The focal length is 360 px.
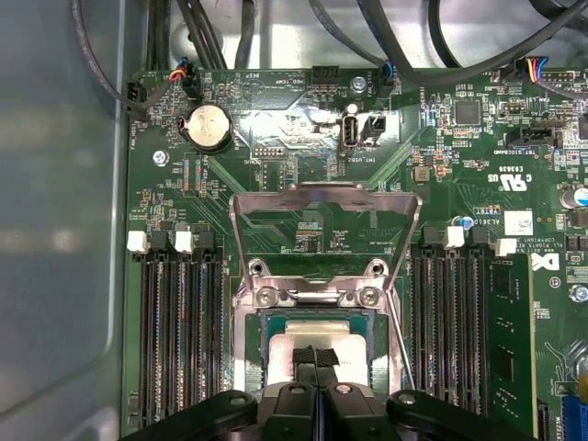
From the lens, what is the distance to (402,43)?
0.190m

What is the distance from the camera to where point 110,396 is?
163 mm

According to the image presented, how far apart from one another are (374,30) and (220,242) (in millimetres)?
109

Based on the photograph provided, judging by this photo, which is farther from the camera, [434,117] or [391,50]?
[434,117]

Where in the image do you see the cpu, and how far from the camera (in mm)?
[312,333], 161 mm

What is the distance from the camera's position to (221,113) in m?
0.170

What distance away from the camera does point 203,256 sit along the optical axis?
162 millimetres

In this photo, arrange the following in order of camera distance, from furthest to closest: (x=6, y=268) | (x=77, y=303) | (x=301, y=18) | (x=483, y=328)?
(x=301, y=18) > (x=483, y=328) > (x=77, y=303) > (x=6, y=268)

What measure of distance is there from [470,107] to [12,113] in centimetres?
18.4

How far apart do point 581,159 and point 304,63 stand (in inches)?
5.63

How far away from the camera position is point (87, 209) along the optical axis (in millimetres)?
148

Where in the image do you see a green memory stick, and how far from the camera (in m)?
(510, 341), 0.145 m

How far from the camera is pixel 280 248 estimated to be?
17.1 centimetres

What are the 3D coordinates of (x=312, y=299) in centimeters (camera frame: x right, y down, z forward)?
(0.9, 3.4, 16.4)

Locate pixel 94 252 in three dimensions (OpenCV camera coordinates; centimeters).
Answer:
(-8.4, 1.1, 15.2)

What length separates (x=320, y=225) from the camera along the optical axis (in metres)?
0.171

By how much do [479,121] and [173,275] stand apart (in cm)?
16.2

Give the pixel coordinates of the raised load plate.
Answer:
(322, 197)

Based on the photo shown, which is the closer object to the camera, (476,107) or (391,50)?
(391,50)

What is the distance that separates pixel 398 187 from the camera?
172 mm
